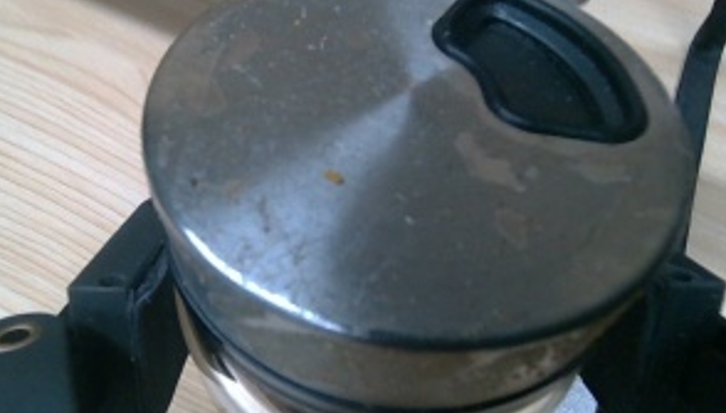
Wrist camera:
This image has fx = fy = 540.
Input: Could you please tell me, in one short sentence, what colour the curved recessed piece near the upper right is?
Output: It is black.
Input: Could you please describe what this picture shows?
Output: A round container with a worn, shiny metal top sits between dark gripper parts, with a pale wood-grain surface beneath.
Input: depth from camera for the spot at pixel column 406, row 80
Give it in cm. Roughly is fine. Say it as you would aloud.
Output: Seven centimetres
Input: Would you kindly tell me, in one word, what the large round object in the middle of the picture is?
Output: Lid
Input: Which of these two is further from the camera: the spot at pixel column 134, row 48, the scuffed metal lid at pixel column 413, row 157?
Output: The spot at pixel column 134, row 48
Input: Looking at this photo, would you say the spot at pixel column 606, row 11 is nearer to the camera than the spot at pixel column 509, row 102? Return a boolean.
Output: False
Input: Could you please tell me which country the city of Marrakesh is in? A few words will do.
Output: It is in Morocco.
